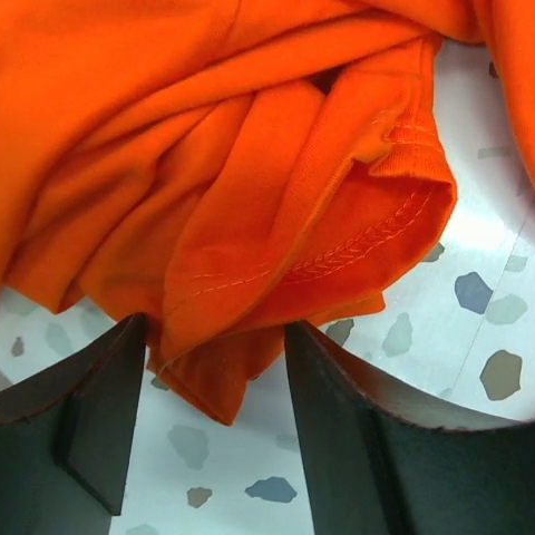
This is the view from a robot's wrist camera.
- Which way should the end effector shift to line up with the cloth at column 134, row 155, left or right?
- left
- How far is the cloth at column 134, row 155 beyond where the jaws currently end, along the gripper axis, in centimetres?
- 1.5 cm
